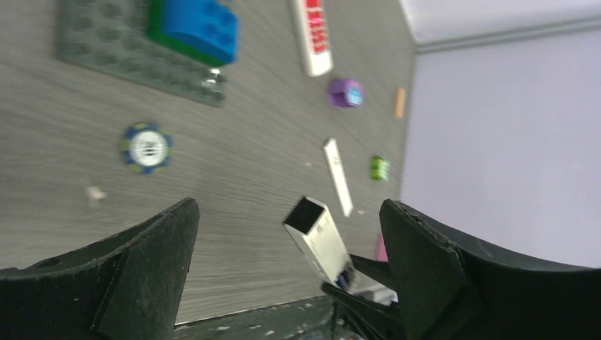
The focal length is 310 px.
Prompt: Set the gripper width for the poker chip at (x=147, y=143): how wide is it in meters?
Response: Approx. 0.037 meters.

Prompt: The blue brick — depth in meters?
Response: Approx. 0.215 meters.

